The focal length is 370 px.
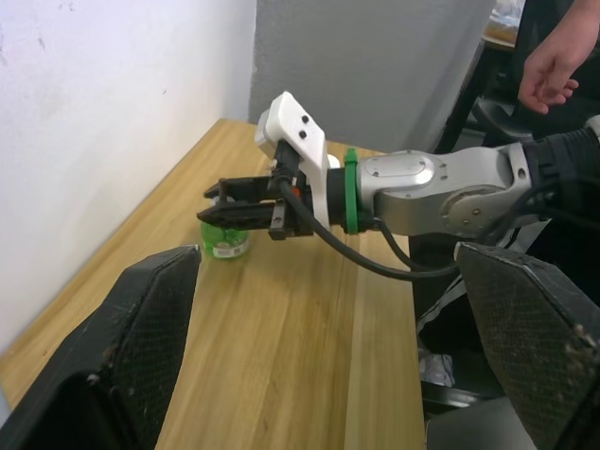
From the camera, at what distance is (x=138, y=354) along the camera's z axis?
6.5 cm

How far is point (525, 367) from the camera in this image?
0.073m

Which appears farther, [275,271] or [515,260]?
[275,271]

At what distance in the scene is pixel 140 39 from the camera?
36.9 centimetres

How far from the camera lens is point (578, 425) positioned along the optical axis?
64mm

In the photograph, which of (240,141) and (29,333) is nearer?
(29,333)

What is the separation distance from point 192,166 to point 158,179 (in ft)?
0.144

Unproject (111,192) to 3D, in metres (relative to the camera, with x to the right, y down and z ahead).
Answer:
(-0.186, -0.032, 0.366)

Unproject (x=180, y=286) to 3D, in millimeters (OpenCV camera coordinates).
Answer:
(-27, 14, 85)

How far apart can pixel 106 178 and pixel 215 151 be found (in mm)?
173

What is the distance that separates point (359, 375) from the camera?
272 millimetres

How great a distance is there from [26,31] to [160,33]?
185 millimetres

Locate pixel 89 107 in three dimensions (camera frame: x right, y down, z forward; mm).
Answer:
(-179, -100, 313)

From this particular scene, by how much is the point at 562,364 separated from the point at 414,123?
73.9cm

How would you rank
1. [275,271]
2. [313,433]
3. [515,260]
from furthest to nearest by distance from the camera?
[275,271], [313,433], [515,260]

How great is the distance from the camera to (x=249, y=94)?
751 millimetres

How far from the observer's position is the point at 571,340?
0.062 meters

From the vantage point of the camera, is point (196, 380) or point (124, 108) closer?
point (196, 380)

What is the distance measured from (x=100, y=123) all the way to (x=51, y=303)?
0.526ft

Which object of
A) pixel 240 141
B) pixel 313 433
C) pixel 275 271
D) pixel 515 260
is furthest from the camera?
pixel 240 141

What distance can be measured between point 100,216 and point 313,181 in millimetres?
218

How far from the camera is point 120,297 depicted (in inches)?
2.76

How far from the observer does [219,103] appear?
624 mm
